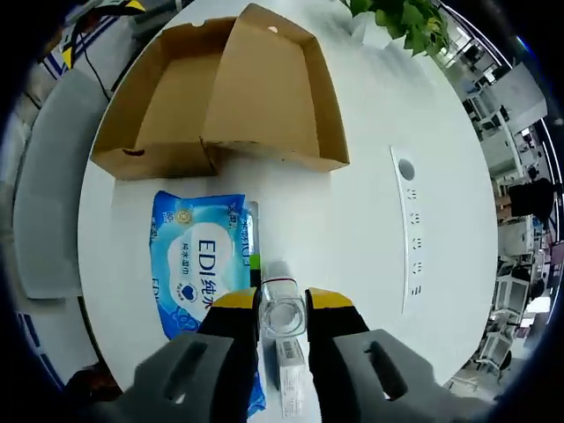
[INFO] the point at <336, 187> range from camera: 24 cm
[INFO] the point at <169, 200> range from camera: 16 cm
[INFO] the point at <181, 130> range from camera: 23 cm
